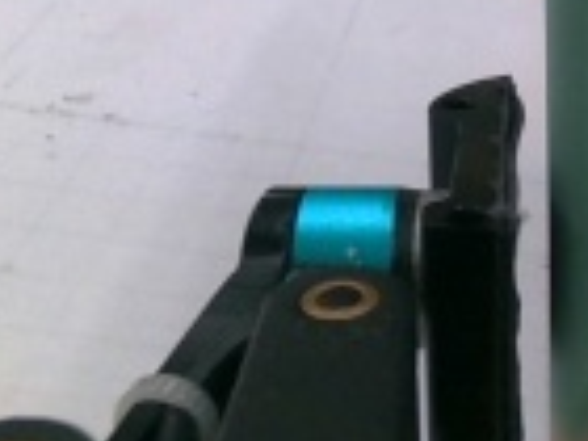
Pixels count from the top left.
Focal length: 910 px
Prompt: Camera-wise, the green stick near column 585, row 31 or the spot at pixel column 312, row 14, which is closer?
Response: green stick near column 585, row 31

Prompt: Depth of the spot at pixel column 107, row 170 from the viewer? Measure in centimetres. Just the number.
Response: 34.1

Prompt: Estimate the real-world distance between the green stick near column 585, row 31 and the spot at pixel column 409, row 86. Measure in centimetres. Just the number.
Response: 30.5

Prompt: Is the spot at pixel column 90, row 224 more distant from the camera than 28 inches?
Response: No.

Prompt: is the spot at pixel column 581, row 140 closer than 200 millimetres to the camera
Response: Yes.

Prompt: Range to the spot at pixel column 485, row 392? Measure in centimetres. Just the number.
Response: 8.0

